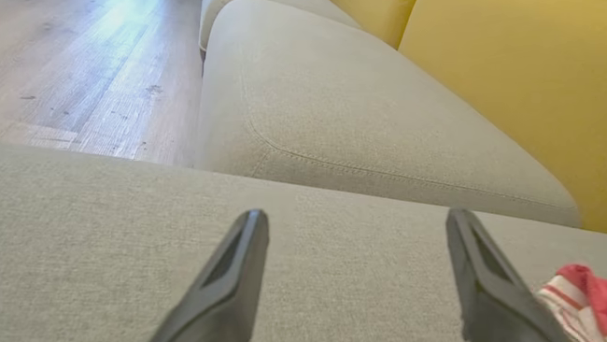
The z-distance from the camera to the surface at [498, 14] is 109 centimetres.
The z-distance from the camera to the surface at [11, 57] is 140 centimetres.
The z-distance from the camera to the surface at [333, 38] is 112 centimetres.
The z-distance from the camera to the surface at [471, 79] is 113 centimetres.
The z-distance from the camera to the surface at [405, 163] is 59 centimetres.
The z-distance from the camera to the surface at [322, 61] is 86 centimetres.
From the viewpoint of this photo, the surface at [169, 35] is 211 centimetres away.
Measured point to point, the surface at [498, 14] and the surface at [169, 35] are 149 centimetres apart.
